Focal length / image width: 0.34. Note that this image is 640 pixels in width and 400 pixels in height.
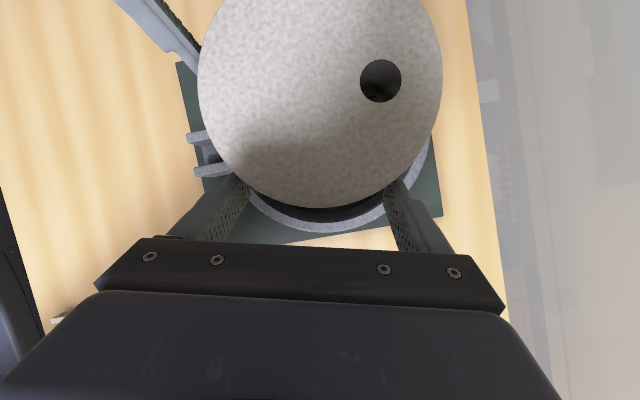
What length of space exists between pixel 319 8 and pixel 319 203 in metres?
0.100

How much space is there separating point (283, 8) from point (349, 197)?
0.103 m

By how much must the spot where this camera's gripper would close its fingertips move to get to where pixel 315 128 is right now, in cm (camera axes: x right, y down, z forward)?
(0.0, -2.8, -3.8)

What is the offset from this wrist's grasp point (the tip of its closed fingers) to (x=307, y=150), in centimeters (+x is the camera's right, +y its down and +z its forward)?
(-0.4, -1.7, -3.7)

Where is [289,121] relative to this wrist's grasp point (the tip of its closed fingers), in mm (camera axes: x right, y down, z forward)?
(-14, -32, -38)

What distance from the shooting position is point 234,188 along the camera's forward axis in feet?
0.452

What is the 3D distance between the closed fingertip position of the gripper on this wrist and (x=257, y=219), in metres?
0.139

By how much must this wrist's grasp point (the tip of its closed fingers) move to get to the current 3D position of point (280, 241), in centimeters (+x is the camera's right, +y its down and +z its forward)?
(-4.4, 5.9, 11.6)

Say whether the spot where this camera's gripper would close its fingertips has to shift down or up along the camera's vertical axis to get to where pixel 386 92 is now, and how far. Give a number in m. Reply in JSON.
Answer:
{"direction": "up", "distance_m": 0.059}

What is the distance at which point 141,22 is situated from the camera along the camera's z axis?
112mm

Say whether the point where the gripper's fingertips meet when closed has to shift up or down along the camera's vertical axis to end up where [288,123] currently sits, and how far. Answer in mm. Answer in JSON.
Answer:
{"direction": "up", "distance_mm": 31}

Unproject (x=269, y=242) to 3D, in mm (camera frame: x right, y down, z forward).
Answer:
(-60, 51, 280)

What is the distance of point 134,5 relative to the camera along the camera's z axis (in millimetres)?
106

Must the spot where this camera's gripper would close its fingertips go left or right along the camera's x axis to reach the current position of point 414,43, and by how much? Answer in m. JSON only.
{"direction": "right", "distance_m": 0.050}

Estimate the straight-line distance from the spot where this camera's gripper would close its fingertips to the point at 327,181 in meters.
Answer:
0.036

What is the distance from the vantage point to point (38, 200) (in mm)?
301

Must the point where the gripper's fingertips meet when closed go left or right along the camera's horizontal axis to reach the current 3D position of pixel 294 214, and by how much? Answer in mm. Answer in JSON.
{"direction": "left", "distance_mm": 23}

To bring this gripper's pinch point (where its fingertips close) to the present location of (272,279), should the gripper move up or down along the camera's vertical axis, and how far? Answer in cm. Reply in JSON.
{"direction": "down", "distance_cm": 3.2}

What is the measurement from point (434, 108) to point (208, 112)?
0.393 ft

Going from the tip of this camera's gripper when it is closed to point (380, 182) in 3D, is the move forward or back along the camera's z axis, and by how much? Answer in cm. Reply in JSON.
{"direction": "back", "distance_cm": 3.7}
